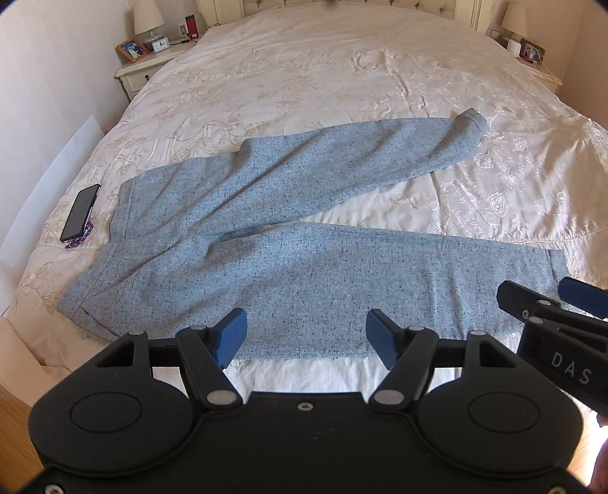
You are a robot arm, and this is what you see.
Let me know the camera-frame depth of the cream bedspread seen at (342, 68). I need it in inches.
Approx. 30.7 in.
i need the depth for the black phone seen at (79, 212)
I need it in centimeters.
Approx. 50.1 cm.
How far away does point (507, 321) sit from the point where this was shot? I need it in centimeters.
Approx. 33.4 cm.
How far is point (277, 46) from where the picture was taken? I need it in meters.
Approx. 0.943 m.
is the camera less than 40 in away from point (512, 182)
Yes.
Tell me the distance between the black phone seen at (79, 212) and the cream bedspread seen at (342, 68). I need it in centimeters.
Approx. 86.2 cm.
